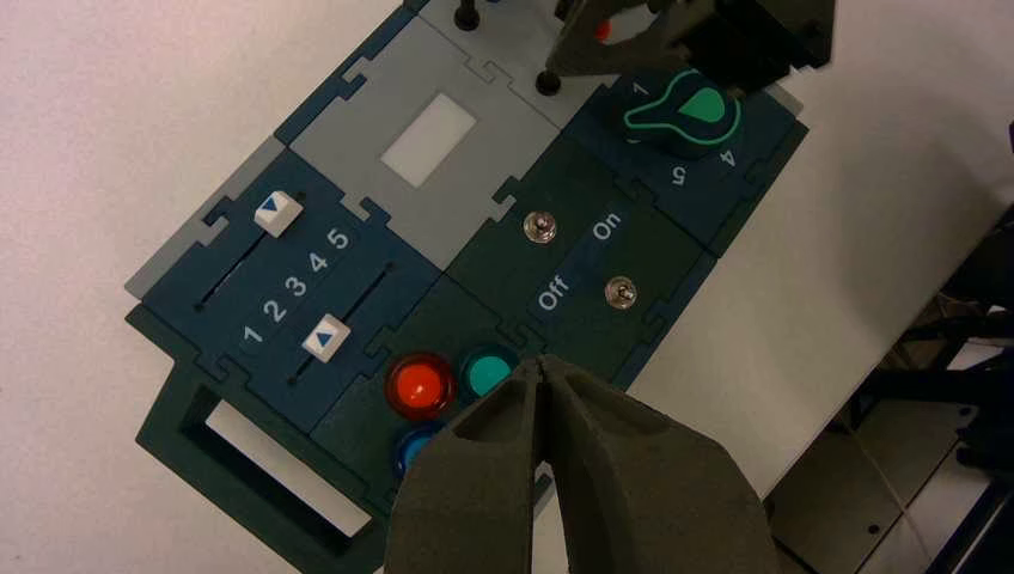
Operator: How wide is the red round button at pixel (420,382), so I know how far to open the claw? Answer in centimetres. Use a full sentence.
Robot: The physical width of the red round button at pixel (420,382) comes out to 3.2 centimetres.
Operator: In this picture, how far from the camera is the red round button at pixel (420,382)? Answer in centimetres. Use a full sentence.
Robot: In camera coordinates, the red round button at pixel (420,382) has a depth of 24.1 centimetres.
